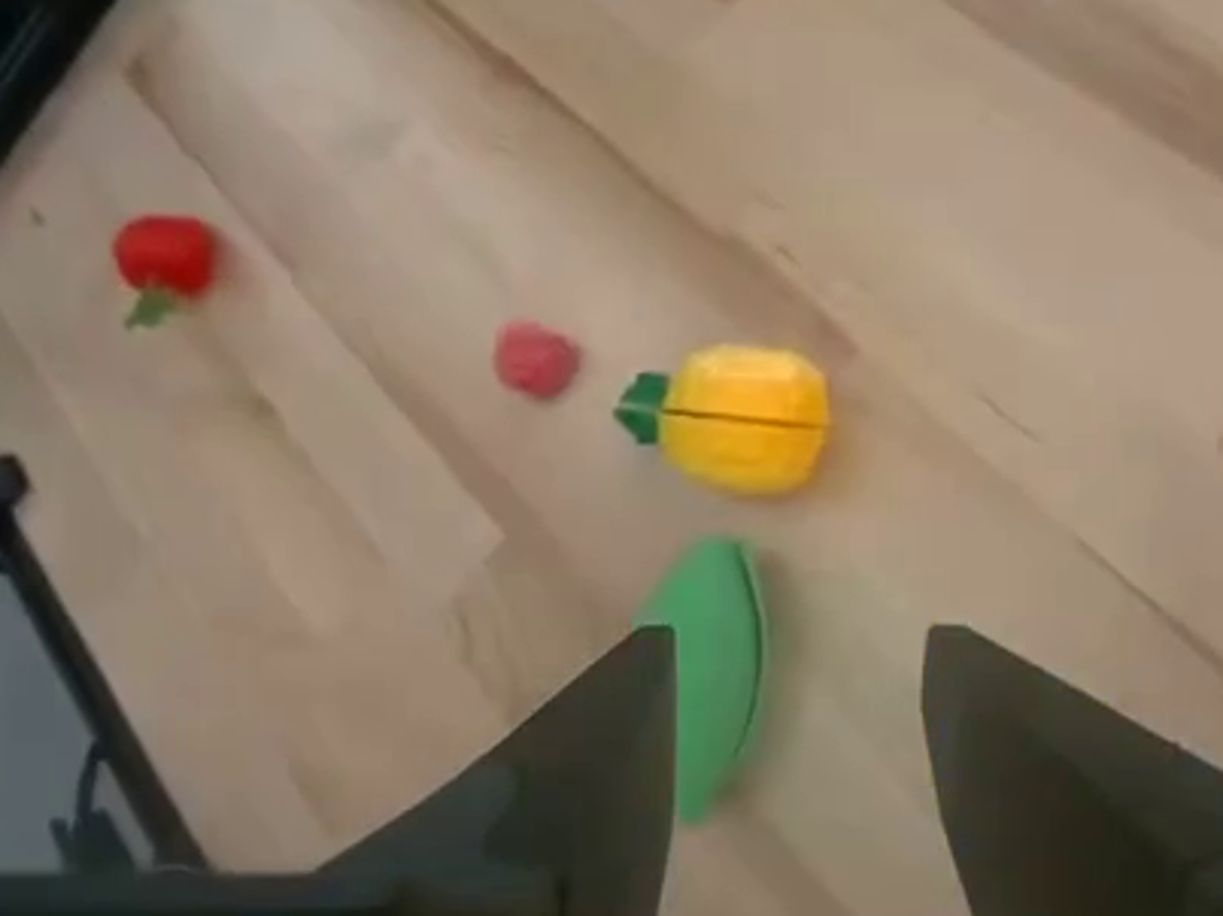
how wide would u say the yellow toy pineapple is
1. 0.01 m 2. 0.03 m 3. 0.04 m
3.
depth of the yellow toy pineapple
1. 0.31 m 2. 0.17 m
1.
